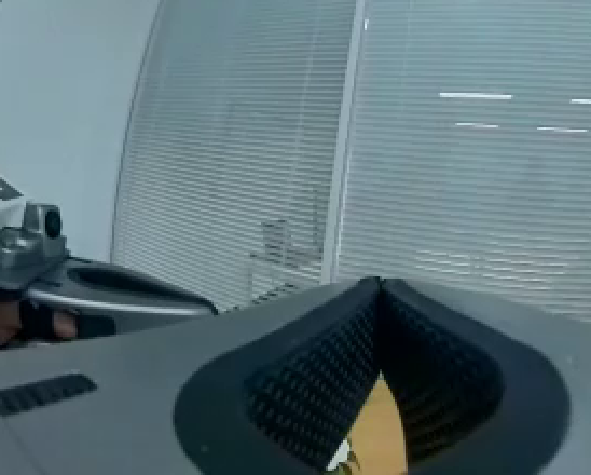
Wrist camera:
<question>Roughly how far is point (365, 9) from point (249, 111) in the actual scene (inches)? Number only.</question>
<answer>22.7</answer>
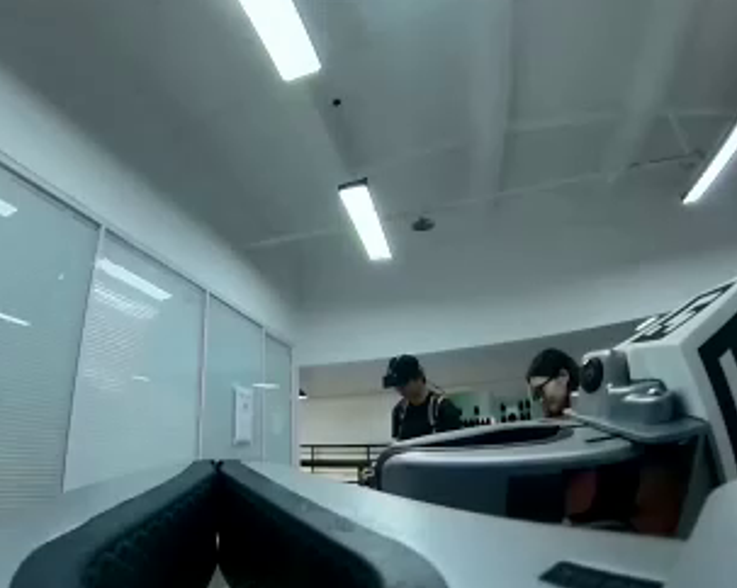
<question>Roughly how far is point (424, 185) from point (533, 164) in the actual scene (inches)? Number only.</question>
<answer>44.0</answer>
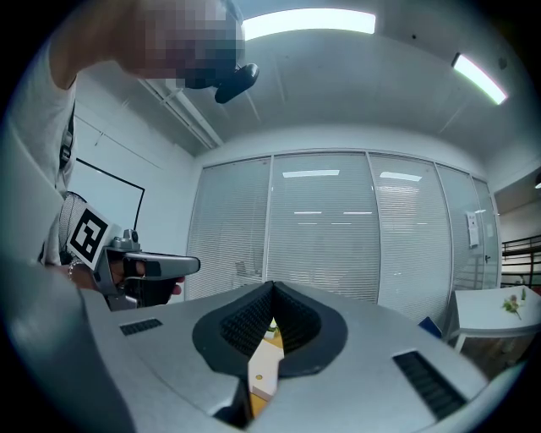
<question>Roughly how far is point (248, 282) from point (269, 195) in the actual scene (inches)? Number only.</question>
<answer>37.8</answer>
